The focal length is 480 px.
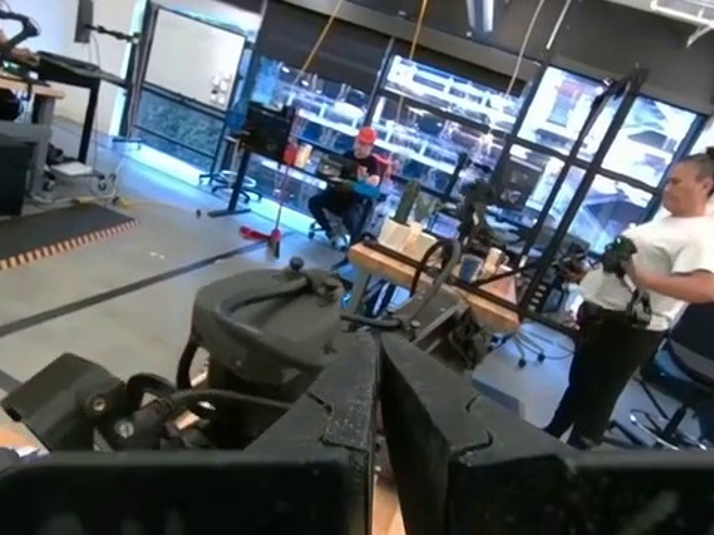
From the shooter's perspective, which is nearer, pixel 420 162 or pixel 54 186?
pixel 54 186

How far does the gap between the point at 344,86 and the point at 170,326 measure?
10.469 feet

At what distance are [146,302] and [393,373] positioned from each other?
2.920 meters

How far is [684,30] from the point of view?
4.277 m

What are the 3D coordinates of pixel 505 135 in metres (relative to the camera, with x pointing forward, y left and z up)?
(4.612, -1.388, 1.241)

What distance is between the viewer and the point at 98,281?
2745 mm

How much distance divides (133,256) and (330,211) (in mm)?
1887

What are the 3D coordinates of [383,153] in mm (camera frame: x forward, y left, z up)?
(4817, -251, 1130)

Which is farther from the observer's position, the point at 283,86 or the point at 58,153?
the point at 283,86

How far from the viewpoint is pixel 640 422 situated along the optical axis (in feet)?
11.123

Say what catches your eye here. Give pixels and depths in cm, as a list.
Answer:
- seated person (351, 177): 449.0 cm
- white shirt (650, 321): 206.3 cm

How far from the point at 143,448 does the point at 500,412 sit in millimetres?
173

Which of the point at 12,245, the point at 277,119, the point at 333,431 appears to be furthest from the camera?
the point at 277,119

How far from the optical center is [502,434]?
6.2 centimetres

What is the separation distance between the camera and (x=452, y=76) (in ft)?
15.167

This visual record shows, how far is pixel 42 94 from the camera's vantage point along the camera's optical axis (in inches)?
129.91

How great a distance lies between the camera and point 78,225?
133.31 inches

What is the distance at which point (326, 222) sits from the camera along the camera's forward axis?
458.8cm
